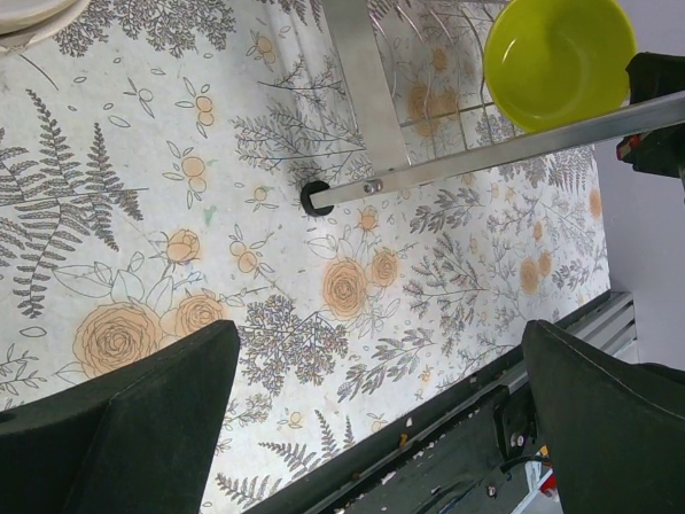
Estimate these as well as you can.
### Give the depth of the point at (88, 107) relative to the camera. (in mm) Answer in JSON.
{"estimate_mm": 245}

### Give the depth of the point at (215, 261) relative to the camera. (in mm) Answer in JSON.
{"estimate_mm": 283}

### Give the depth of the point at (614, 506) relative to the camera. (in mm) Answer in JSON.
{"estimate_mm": 86}

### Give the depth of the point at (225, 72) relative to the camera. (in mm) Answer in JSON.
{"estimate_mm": 293}

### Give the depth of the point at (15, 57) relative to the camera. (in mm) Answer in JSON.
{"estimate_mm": 228}

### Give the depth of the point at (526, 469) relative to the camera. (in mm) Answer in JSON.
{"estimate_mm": 481}

